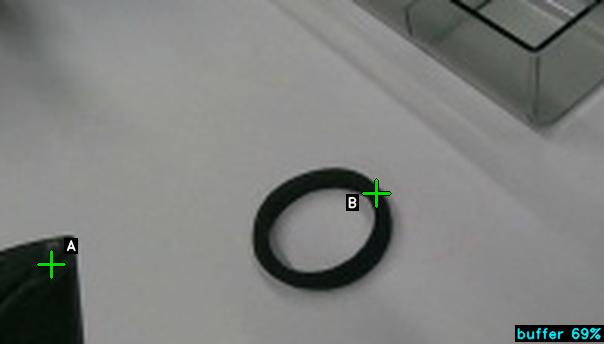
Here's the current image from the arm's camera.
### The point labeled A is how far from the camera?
Approx. 7.3 cm

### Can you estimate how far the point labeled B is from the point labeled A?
Approx. 16.4 cm

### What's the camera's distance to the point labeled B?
Approx. 22.9 cm

